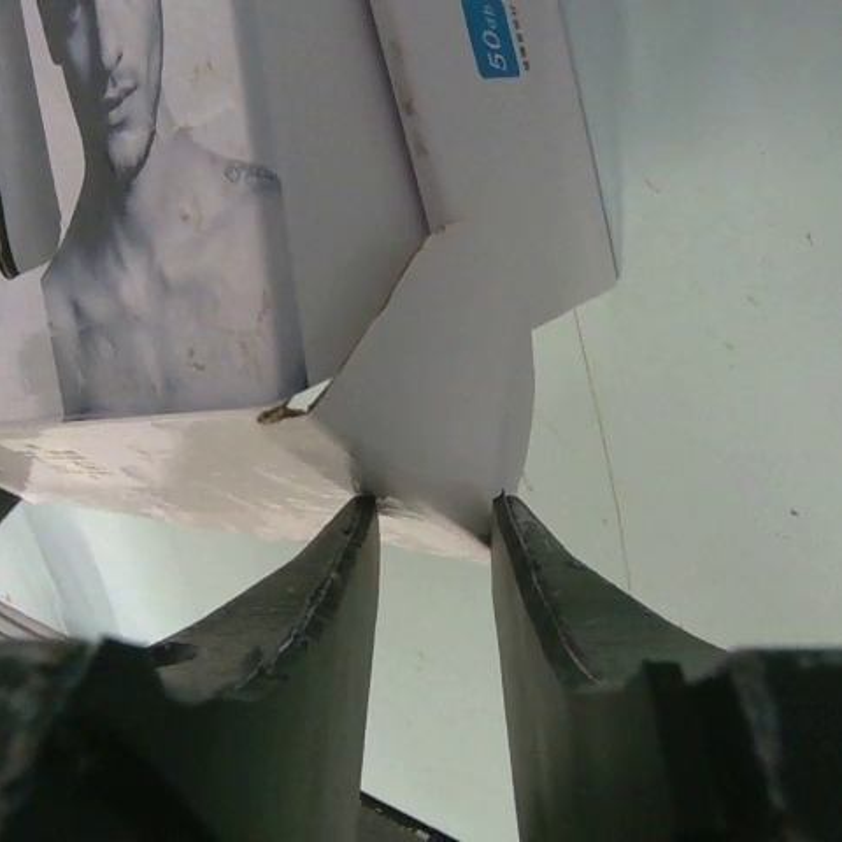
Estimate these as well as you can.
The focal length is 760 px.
Test item: indicate whether the white box at pixel 35,351 is located left or right of the gripper. Reply in plain English. Compared with the jaws, the white box at pixel 35,351 is off to the left.
How far is the white box at pixel 35,351 from where the picture was taken? Reply in plain English. The depth of the white box at pixel 35,351 is 176 millimeters.
